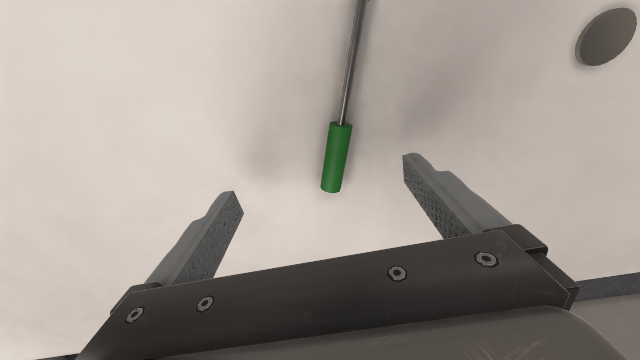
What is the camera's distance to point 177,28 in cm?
13.7

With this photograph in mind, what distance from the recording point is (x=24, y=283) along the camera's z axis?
239 mm

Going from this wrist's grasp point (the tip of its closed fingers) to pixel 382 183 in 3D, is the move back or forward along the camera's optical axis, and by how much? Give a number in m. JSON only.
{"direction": "forward", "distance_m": 0.035}

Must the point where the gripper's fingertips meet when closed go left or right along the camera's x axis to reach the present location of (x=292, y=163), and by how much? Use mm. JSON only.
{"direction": "left", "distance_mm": 20}

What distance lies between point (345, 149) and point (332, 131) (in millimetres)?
16

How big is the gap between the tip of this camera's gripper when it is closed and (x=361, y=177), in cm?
4.7

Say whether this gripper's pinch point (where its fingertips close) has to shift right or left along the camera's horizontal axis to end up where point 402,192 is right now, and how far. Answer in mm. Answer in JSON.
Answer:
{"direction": "right", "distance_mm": 70}

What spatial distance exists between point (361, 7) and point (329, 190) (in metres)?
0.113

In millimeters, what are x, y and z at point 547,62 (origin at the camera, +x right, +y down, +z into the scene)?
(145, -75, 147)

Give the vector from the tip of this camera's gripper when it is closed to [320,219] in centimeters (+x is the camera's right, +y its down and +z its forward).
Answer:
(0.2, 3.1, 5.1)

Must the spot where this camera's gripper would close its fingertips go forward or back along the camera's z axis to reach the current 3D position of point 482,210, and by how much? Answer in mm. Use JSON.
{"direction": "back", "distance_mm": 68}

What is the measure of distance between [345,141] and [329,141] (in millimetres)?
11

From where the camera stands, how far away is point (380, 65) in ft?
0.482

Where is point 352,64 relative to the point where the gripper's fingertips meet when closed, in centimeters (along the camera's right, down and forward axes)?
(2.1, -7.3, -1.6)

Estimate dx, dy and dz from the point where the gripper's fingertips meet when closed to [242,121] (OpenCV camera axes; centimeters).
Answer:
(-5.4, -4.5, 1.0)

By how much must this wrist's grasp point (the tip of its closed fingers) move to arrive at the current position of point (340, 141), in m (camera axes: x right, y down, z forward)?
(0.015, -0.030, 0.001)

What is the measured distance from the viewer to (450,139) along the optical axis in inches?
6.70

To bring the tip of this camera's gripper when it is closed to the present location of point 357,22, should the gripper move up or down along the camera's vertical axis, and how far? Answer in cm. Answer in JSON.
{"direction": "up", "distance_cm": 9.1}

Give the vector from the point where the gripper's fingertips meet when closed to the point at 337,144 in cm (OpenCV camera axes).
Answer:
(1.3, -2.8, 0.2)

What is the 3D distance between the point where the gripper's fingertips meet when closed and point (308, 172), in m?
0.032
